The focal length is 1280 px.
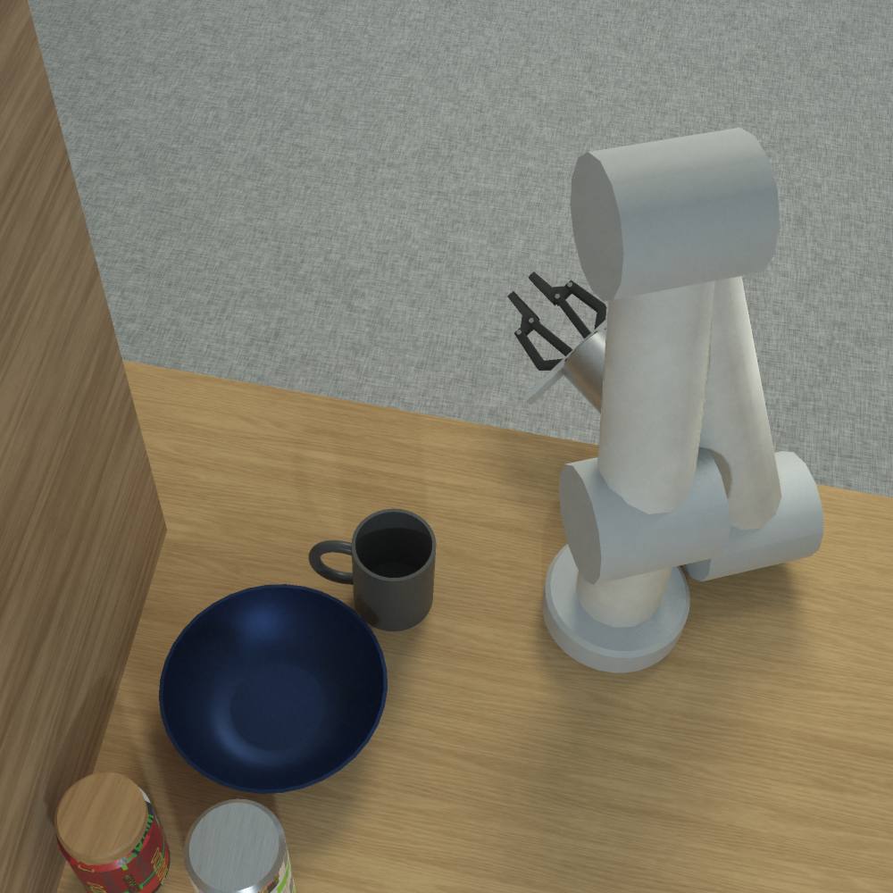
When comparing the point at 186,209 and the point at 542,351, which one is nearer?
the point at 542,351

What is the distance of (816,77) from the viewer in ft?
8.972

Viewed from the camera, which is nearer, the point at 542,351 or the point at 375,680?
the point at 375,680

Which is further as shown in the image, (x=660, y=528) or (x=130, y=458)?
(x=130, y=458)

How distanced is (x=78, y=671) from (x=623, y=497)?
16.06 inches

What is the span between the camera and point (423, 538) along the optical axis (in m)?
1.040

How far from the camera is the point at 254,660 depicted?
3.393ft

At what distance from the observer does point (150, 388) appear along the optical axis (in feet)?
3.932

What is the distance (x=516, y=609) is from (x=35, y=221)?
527 millimetres

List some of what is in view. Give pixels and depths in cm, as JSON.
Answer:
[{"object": "bowl", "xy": [273, 688], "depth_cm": 102.1}, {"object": "jar", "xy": [112, 836], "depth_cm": 84.3}]

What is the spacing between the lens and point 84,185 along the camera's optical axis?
2.459 meters

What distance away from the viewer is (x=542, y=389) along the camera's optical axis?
44.55 inches

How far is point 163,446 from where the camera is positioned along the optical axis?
45.65 inches

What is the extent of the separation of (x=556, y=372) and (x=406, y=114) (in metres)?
1.622

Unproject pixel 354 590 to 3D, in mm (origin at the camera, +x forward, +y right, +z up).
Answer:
(1048, -75, -118)

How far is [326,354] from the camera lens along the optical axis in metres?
2.237

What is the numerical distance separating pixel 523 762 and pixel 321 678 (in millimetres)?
175

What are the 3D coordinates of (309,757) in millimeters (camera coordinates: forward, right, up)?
(984, -106, -240)
